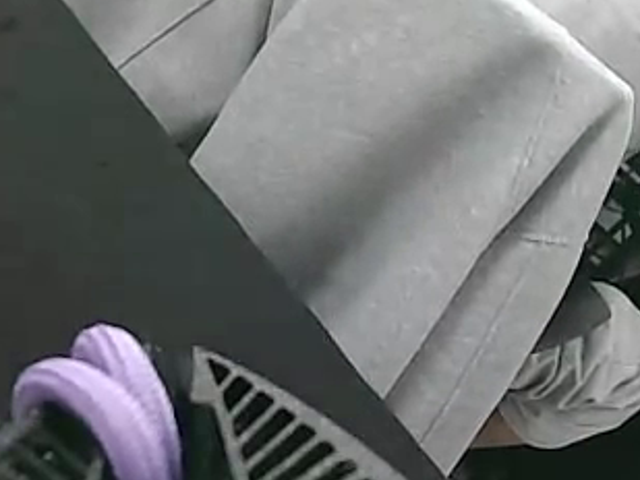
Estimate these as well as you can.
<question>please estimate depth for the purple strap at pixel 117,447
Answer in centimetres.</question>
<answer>Approx. 10.8 centimetres.</answer>
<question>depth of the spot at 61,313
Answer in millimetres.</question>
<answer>Approx. 494 millimetres.</answer>
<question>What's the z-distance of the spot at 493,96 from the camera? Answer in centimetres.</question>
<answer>Approx. 69.9 centimetres.</answer>
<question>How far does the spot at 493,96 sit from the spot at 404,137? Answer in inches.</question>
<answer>Approx. 2.9 inches.</answer>
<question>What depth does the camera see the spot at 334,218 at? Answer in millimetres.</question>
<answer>Approx. 765 millimetres.</answer>
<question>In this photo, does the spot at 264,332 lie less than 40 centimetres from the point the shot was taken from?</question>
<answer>Nope.</answer>
